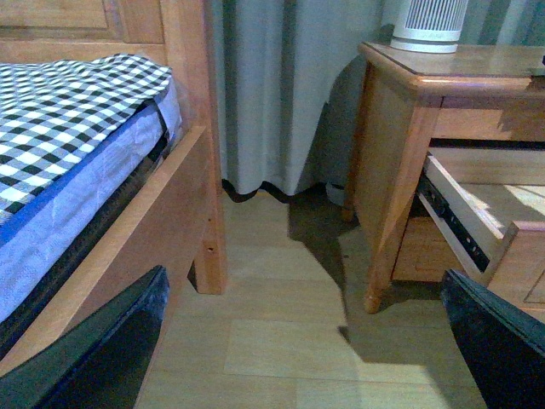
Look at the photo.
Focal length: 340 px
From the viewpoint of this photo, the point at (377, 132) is 659 millimeters away.
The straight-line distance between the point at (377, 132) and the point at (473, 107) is 199 millimeters.
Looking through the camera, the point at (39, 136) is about 259 millimeters away.
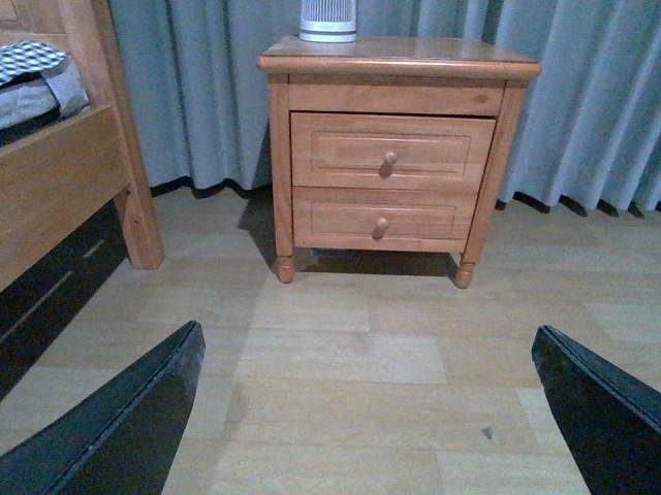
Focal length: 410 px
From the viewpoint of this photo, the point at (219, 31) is 1003 millimeters away.
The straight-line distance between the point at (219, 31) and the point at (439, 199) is 683 millimeters.
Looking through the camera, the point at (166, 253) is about 1038 millimeters away.
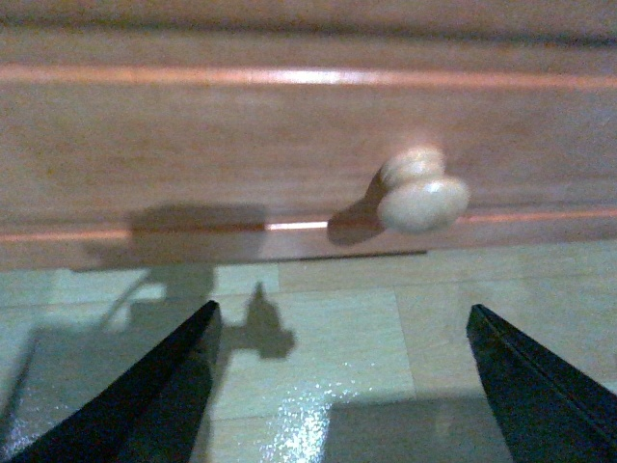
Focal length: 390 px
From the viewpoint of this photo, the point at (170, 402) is 74 millimeters away.
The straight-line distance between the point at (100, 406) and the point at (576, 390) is 86 millimeters.
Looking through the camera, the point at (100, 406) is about 66 millimeters away.
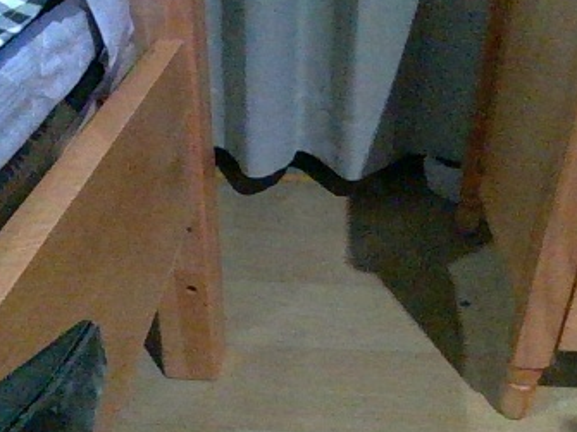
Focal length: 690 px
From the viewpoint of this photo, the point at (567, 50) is 530 millimeters away.
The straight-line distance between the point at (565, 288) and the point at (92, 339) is 566 millimeters.
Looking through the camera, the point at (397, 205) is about 1088 millimeters away.
